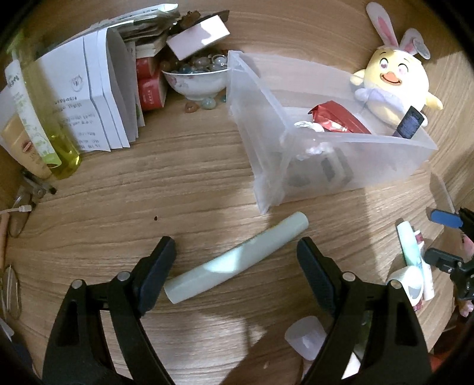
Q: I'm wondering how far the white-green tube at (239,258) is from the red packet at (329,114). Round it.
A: 20 cm
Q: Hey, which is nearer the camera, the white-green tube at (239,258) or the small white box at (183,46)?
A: the white-green tube
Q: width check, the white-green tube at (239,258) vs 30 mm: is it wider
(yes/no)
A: no
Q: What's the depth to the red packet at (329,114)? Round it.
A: 19 cm
